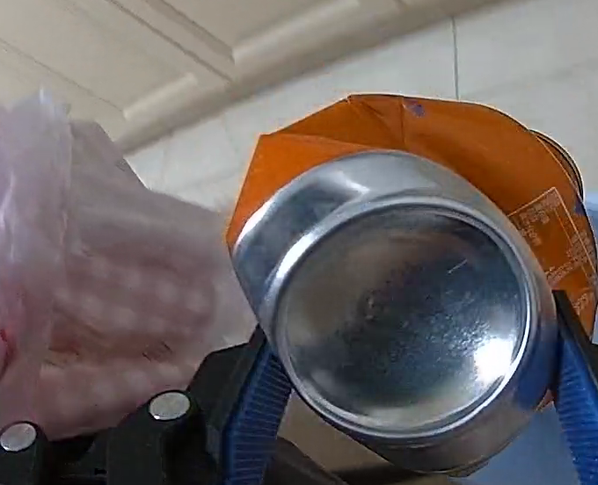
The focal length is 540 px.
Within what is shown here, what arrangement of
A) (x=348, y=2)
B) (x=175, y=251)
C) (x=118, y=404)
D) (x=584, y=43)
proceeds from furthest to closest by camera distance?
(x=348, y=2), (x=584, y=43), (x=175, y=251), (x=118, y=404)

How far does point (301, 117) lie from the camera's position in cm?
101.7

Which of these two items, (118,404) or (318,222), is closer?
(318,222)

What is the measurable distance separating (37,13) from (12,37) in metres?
0.121

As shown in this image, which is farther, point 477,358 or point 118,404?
point 118,404

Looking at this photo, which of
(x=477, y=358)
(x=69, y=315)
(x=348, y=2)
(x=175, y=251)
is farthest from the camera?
(x=348, y=2)

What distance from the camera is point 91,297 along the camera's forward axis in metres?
0.328

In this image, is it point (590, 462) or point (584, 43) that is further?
point (584, 43)

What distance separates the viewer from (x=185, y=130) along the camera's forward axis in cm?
128.6

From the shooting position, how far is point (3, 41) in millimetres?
975

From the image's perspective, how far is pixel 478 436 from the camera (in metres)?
0.100

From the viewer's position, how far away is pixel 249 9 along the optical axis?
2.768ft

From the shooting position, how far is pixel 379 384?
10.2cm

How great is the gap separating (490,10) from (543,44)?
124mm

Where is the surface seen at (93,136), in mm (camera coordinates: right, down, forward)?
(-218, -101, 531)

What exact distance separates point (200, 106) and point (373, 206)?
3.744 feet

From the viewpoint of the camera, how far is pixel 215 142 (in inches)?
46.58

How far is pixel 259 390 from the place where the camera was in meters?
0.099

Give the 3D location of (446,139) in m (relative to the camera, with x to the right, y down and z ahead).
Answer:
(0.033, -0.023, 0.116)

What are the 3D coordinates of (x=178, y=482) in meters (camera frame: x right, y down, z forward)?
(-0.020, 0.036, 0.075)

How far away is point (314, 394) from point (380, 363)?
1.5 centimetres

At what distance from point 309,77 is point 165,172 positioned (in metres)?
0.463

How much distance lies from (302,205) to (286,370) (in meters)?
0.033
